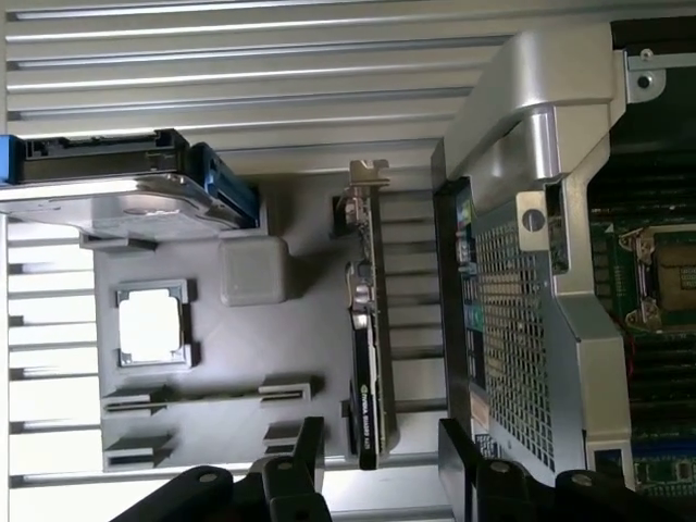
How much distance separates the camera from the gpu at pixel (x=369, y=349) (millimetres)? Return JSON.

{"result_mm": 241}

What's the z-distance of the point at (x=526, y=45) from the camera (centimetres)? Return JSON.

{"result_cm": 16.0}

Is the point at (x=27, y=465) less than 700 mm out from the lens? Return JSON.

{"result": true}

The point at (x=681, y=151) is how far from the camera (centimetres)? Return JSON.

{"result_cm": 30.1}

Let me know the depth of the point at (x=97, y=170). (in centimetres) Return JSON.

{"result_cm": 17.4}

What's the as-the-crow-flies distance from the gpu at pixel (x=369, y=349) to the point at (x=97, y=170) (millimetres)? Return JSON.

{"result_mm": 159}

